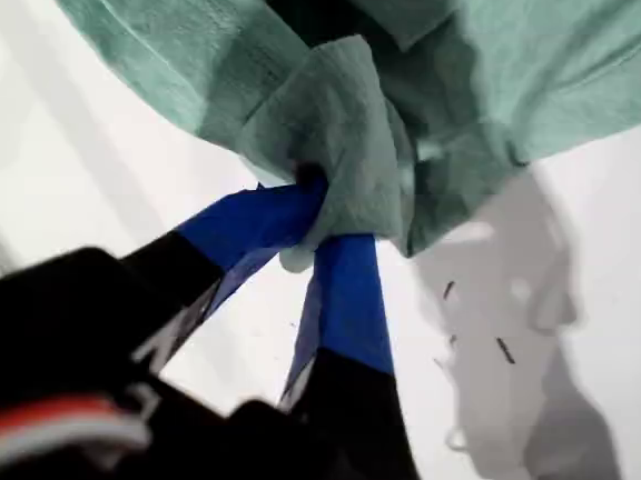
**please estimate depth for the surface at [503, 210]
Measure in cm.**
20.1 cm

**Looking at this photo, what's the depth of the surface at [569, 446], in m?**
0.249 m

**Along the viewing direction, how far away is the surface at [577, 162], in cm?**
18.2 cm

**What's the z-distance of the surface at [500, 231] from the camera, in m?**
0.206 m

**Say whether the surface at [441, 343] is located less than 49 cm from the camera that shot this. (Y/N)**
Y

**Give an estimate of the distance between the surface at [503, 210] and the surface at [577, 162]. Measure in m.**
0.030 m

